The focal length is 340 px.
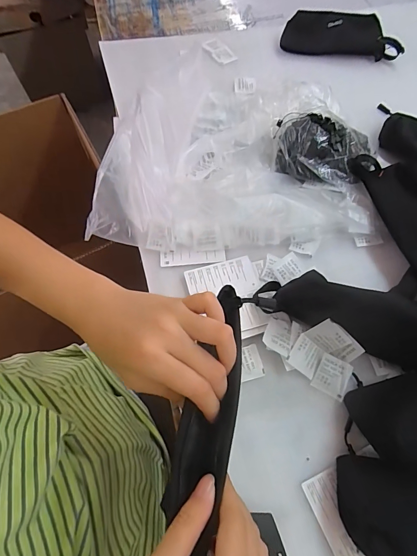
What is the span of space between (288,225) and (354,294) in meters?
0.132

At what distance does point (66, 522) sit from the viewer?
264mm

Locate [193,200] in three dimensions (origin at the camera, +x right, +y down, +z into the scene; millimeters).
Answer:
(-18, -100, 435)

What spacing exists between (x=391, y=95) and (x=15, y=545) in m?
0.815

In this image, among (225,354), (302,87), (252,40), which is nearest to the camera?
(225,354)

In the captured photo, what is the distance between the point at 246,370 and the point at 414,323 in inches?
7.29

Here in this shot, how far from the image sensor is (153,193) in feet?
1.487

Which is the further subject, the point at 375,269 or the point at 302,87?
the point at 302,87

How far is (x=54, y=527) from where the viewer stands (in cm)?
25.9

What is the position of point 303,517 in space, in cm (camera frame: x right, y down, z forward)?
(9.6, 23.9, 33.7)

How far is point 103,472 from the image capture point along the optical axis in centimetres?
30.1

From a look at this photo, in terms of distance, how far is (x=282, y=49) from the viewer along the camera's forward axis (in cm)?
67.0

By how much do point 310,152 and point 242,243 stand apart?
0.168 m

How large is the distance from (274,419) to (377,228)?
293 millimetres

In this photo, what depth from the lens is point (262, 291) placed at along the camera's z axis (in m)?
0.436

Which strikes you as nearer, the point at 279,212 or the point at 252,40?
the point at 279,212

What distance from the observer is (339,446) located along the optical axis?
36.2 cm

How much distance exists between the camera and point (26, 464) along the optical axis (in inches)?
10.54

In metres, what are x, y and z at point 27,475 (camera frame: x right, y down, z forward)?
(-0.137, 0.149, 0.265)

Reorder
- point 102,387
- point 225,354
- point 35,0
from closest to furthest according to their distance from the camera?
1. point 225,354
2. point 102,387
3. point 35,0

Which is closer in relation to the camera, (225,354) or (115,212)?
(225,354)

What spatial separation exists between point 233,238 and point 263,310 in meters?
0.111

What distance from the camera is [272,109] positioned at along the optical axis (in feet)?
1.758
